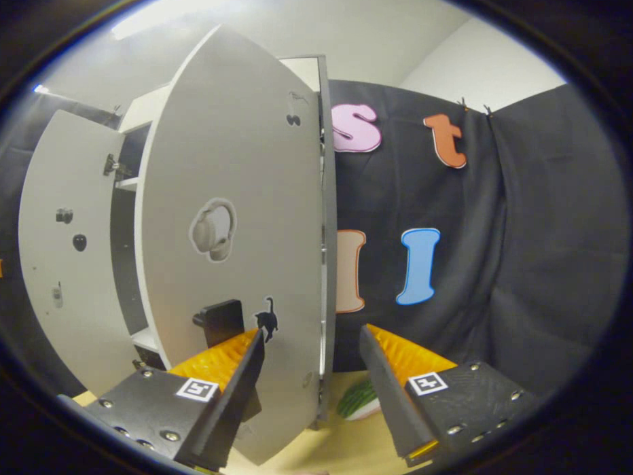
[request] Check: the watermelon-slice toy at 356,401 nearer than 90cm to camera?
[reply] Yes
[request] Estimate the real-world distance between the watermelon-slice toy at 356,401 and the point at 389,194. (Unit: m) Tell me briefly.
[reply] The estimated distance from the point at 389,194 to the watermelon-slice toy at 356,401 is 0.806m.
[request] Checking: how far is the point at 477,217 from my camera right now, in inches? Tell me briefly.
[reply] The point at 477,217 is at a depth of 28.6in.
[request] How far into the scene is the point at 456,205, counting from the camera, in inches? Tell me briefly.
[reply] The point at 456,205 sits 28.7in from the camera.
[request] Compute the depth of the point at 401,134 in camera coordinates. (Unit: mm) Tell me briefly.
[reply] In camera coordinates, the point at 401,134 has a depth of 708mm.
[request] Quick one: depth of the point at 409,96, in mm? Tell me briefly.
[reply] The distance between the lens and the point at 409,96 is 706mm.
